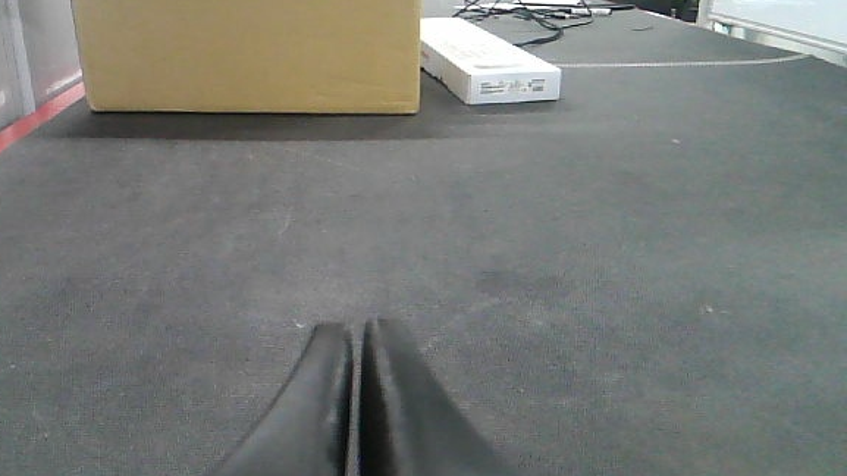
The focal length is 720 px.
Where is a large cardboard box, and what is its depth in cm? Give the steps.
Position in the image: (203, 15)
Edges: (75, 17), (419, 17)
Size in pixels = 419 - 75 = 344 px
Physical size: about 43.9 cm
Depth = focal length * physical size / size in pixels = 720 * 43.9 / 344 = 91.9 cm
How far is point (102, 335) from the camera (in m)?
0.46
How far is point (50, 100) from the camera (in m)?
1.12
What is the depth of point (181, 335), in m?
0.46
